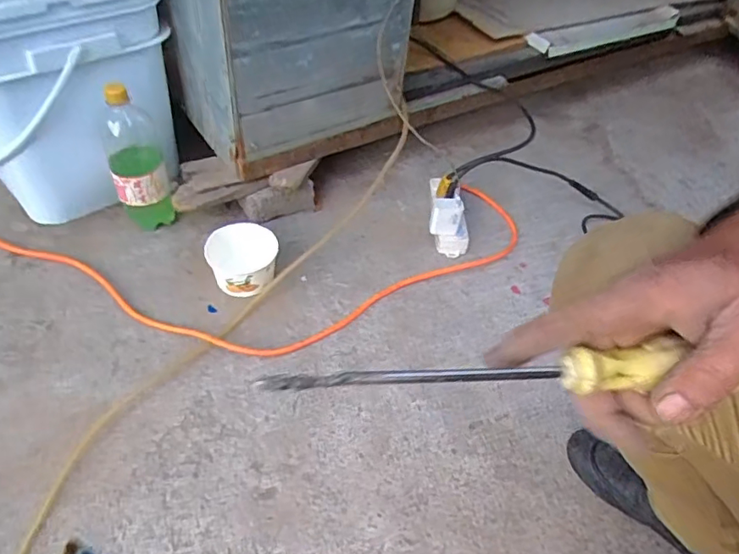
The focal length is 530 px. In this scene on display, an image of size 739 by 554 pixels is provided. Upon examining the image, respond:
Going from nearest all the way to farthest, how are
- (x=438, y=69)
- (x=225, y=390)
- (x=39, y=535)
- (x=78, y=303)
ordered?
(x=39, y=535), (x=225, y=390), (x=78, y=303), (x=438, y=69)

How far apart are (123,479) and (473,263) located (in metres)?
0.576

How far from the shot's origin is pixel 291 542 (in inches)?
22.90

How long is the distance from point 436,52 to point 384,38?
0.316m

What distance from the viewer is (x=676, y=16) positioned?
52.44 inches

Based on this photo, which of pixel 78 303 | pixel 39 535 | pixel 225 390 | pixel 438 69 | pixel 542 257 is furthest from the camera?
pixel 438 69

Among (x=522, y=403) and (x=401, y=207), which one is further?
(x=401, y=207)

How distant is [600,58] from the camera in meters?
1.228

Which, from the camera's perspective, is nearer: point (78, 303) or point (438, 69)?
point (78, 303)

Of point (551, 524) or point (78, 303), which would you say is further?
point (78, 303)

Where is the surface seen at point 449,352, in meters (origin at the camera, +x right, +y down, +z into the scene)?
(0.115, 0.109, 0.767)

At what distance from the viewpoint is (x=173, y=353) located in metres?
0.719

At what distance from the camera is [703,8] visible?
1.367 m

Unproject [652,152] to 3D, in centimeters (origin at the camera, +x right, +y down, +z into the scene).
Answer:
(61.3, -26.9, 116.0)

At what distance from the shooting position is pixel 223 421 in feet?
2.204

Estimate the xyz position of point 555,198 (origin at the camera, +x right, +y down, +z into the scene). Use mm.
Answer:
(354, -149, 1017)

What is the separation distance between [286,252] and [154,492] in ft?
1.323

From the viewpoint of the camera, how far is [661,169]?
44.09 inches

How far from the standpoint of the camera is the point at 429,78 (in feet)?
3.456

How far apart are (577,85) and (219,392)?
103.0cm

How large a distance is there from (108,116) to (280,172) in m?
0.258

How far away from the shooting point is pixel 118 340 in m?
0.735

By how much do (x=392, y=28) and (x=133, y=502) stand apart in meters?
0.728
